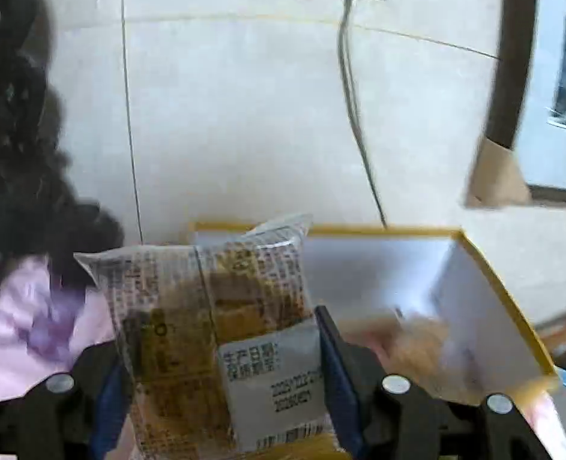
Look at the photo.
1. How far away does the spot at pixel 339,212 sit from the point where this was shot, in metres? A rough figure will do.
0.50 metres
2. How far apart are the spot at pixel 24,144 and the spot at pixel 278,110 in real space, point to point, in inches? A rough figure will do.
12 inches
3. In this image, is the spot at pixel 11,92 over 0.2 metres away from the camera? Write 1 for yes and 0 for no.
1
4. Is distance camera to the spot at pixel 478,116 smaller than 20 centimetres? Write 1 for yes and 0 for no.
0
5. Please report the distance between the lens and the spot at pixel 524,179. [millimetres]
446 millimetres
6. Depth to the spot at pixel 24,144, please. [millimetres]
324 millimetres
